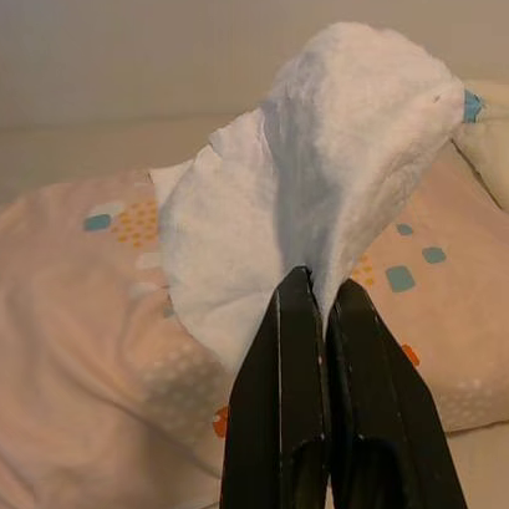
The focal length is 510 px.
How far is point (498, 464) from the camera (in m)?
0.46
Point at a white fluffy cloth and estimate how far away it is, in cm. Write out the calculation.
Pixel: (293, 186)
Endpoints: (172, 299), (448, 70)
Size in the image = sqrt((448 - 172)**2 + (299 - 70)**2) = 359 px
Real size ~ 8.8 cm
Depth = focal length * real size / size in the image = 510 * 8.8 / 359 = 12.5 cm
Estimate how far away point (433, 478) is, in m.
0.06
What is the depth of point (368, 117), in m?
0.11
